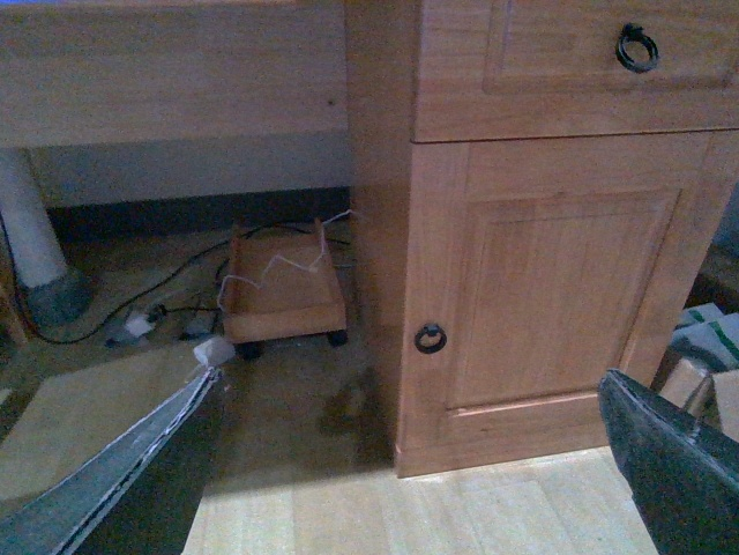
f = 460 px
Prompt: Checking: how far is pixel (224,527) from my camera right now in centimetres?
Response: 70.3 cm

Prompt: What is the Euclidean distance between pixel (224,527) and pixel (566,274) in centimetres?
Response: 62.2 cm

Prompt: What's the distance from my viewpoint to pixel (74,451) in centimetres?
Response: 92.0 cm

